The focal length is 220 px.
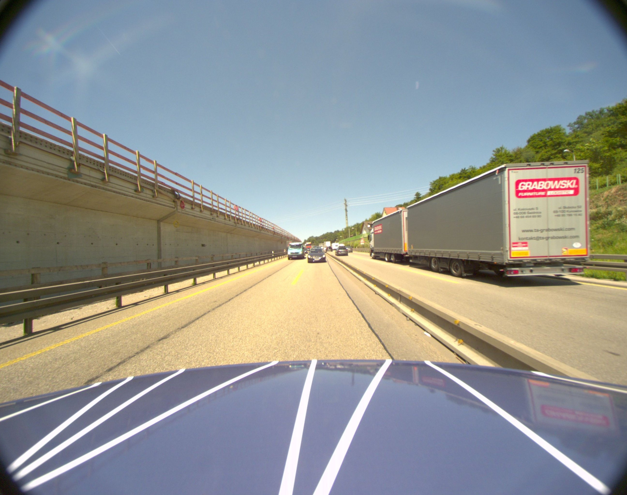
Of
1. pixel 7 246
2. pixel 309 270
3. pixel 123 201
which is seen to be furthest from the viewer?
pixel 309 270

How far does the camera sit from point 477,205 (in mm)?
8285

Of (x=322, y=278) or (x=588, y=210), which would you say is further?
(x=322, y=278)

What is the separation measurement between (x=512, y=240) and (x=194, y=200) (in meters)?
17.1

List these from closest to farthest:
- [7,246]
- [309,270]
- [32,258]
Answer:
[7,246], [32,258], [309,270]

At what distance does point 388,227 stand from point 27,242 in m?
19.4

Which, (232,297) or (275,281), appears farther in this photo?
(275,281)

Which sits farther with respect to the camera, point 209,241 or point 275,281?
point 209,241

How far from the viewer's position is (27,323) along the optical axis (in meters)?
4.17

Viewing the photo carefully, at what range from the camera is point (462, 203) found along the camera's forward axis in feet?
29.6

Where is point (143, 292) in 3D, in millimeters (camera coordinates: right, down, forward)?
(-5426, 1333, 6990)

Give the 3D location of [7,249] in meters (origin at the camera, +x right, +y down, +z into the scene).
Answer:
(-9.54, -0.01, 6.84)

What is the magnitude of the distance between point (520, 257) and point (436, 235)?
15.3 feet

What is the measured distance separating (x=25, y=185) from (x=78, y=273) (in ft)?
9.78

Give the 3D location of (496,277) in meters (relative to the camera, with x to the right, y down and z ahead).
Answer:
(6.66, 1.01, 8.06)

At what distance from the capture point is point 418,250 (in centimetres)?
1307

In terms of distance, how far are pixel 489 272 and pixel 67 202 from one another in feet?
52.2

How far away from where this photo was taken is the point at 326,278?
38.3 feet

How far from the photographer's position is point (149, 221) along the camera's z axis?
12622 mm

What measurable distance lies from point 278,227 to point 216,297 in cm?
4035

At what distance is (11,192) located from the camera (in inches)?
264

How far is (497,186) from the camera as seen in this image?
730cm

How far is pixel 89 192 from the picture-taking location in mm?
8302
